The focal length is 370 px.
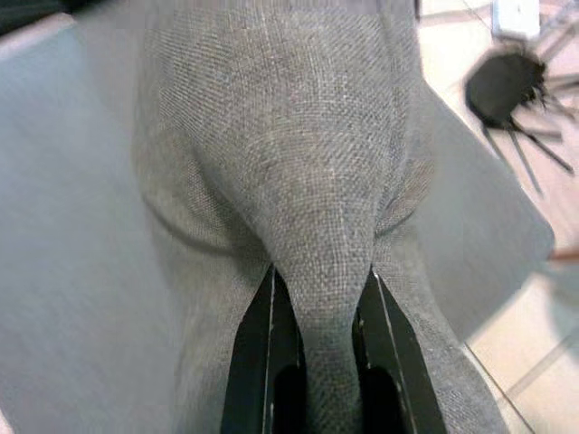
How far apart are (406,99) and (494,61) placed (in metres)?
0.989

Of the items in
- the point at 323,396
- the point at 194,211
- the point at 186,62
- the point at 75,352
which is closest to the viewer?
the point at 323,396

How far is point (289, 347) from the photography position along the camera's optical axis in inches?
2.66

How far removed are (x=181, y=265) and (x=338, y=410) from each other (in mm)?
99

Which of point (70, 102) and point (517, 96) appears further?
point (517, 96)

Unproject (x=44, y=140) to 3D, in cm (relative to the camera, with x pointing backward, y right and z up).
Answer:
(-39.5, -26.6, 8.1)

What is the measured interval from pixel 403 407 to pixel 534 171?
97.3 cm

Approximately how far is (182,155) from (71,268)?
29.8 cm

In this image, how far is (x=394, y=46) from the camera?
9.3 centimetres

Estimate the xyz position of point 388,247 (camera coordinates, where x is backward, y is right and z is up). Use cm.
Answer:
(-10.7, 2.7, -0.9)

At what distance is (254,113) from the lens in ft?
0.274

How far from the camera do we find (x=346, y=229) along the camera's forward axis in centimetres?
7.0

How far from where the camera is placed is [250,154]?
8.2 centimetres

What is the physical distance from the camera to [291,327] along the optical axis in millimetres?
70

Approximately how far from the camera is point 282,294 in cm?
7.5

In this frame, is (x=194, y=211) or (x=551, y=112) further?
(x=551, y=112)

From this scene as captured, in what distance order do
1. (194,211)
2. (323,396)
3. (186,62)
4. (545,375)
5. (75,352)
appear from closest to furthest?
(323,396)
(186,62)
(194,211)
(75,352)
(545,375)

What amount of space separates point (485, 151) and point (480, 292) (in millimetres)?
161

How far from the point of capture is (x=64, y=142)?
1.295 feet

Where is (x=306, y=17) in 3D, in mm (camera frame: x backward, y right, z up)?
(-88, 3, 47)

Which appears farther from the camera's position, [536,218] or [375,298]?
[536,218]

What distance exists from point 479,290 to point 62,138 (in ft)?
1.521

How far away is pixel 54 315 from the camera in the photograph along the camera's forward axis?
0.348m
